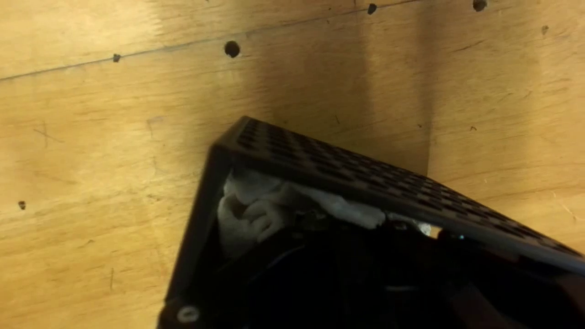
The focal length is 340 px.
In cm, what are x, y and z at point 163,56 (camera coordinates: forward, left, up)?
(20.5, 8.0, 6.7)

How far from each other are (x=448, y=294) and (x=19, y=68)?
9.86 inches

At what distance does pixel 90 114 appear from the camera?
209mm

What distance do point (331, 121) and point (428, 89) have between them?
0.223 feet

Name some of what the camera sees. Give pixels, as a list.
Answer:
- cloth (264,215)

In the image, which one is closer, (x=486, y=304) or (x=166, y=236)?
(x=486, y=304)

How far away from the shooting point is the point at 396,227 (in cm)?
12.7

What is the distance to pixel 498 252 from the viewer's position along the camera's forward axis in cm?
11.0

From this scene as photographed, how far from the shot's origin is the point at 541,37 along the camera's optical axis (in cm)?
22.2

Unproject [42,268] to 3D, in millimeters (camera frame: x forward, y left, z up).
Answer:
(228, 171, -70)

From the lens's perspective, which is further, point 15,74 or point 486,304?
point 15,74

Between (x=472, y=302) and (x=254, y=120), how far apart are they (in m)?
0.15

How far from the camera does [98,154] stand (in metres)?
0.21

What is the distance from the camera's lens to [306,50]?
0.21 meters

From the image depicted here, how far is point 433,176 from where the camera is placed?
0.778 feet

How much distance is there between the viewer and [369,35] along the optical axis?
0.21m

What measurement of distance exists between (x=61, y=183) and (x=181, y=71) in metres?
0.11
